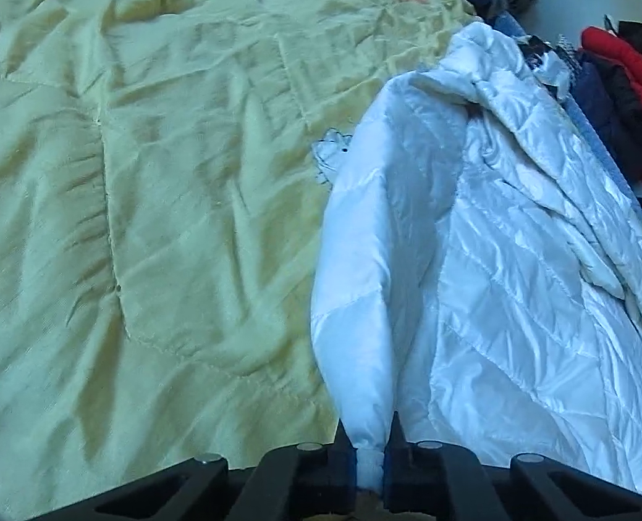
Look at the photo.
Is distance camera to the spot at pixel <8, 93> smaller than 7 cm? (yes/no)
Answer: No.
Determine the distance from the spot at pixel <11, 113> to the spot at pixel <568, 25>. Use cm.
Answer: 272.9
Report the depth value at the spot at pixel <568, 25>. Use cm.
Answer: 206.7
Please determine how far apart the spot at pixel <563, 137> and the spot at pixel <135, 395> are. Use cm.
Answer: 52.7
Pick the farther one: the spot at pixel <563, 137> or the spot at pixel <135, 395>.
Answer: spot at pixel <563, 137>
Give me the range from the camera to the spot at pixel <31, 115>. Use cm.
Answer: 15.1
